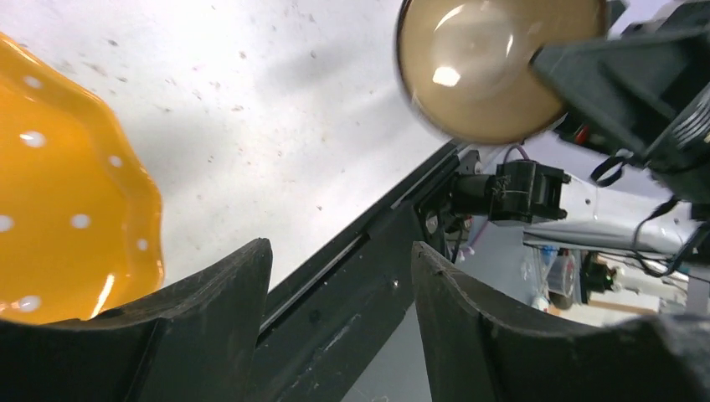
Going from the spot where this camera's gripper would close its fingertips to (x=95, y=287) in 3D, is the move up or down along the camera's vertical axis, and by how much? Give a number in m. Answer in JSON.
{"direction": "down", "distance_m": 0.027}

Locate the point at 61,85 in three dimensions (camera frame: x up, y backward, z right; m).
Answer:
(0.056, -0.168, -0.137)

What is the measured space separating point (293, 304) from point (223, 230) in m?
0.109

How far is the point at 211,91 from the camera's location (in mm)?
280

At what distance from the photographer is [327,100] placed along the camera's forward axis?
36.8 centimetres

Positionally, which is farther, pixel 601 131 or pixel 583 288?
pixel 583 288

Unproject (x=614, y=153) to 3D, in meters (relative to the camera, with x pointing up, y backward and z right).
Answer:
(0.029, -0.201, 0.147)

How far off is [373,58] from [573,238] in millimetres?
599

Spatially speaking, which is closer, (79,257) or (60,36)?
(79,257)

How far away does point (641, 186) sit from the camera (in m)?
0.647

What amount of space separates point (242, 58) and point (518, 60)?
210mm

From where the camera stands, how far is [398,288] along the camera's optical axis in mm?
472

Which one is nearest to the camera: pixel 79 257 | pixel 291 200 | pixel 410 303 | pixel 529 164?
pixel 79 257

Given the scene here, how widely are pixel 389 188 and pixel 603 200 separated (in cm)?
27.3

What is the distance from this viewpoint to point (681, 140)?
22.4cm

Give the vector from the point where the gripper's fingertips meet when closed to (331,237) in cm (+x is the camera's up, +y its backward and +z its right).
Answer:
(-1.7, -23.3, -1.7)

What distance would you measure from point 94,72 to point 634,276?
1.653 metres

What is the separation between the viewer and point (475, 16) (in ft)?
0.707

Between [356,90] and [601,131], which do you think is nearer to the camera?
[601,131]

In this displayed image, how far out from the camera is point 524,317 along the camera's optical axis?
72 millimetres

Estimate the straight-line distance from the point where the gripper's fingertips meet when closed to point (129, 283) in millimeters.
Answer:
134

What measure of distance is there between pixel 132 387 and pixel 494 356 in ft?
0.200

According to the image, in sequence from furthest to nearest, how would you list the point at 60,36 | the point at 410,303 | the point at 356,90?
the point at 410,303
the point at 356,90
the point at 60,36

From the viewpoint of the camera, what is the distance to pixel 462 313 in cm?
7.8

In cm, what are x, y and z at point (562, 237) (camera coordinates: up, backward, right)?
(-6.8, -76.8, 44.7)

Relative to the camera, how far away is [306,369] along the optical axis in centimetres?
36.5

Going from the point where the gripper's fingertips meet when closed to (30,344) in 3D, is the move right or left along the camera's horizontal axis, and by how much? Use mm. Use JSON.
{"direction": "left", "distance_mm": 33}
